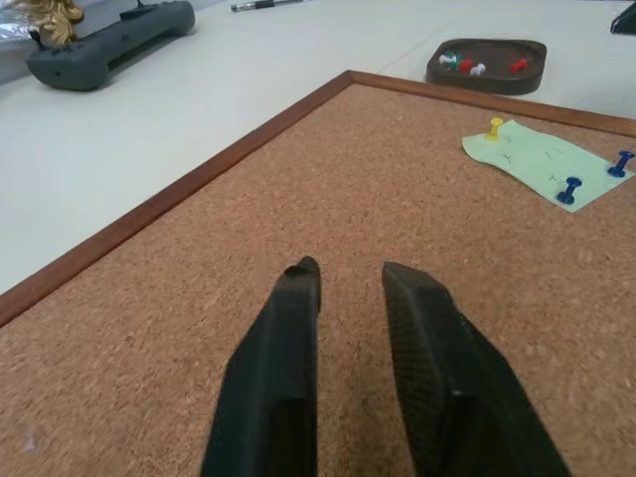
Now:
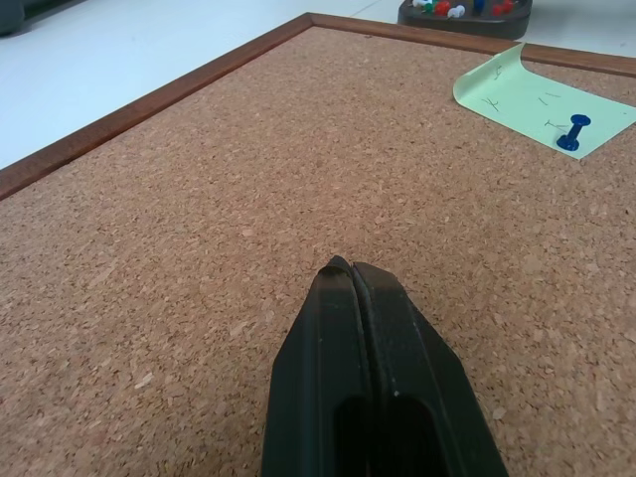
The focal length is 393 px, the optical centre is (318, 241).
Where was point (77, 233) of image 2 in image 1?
[187, 267]
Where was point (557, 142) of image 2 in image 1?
[557, 197]
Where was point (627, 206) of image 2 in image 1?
[608, 252]
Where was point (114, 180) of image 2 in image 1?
[208, 225]
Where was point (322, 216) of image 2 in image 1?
[370, 257]
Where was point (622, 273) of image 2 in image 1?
[597, 306]
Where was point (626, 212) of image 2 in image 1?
[607, 257]
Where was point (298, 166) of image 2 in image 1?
[349, 215]
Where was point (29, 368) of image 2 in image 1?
[173, 365]
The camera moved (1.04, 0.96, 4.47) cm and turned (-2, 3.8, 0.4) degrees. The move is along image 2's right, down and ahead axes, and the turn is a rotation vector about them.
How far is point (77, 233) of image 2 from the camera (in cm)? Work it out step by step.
Match in image 1: (187, 267)
Lens distortion: small
Corrected for the turn = (187, 267) rotated by (2, -3.8, -0.4) degrees = (158, 255)
Parallax in x = 158 − 77 = 81 px
Pixels from centre = 158 − 318 = -160 px
Depth = (focal length × move right − pixels from centre × move ahead) ÷ parallax = (393 × 1.04 − (-160) × 4.47) ÷ 81 = (408.72 − (-715.2)) ÷ 81 = 1123.92 ÷ 81 = 13.9 cm
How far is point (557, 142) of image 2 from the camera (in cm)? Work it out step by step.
Match in image 1: (557, 197)
Lens distortion: small
Corrected for the turn = (557, 197) rotated by (2, -3.8, -0.4) degrees = (523, 183)
Parallax in y = 183 − 142 = 41 px
Pixels from centre = 183 − 241 = -58 px
Depth = (focal length × move down − pixels from centre × move ahead) ÷ parallax = (393 × 0.96 − (-58) × 4.47) ÷ 41 = (377.28 − (-259.26)) ÷ 41 = 636.54 ÷ 41 = 15.5 cm
